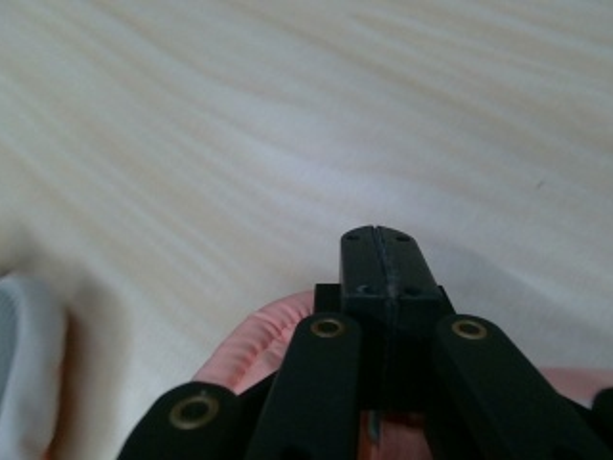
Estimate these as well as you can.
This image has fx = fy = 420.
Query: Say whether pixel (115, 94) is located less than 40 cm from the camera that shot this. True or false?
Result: True.
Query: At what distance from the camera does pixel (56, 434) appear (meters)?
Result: 0.145 m.
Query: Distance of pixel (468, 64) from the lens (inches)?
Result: 6.3 in.
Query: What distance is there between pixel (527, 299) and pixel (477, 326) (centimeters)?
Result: 6.9 cm.
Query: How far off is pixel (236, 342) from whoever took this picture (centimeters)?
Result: 12.2 cm.
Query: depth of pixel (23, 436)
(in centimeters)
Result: 11.7 cm.
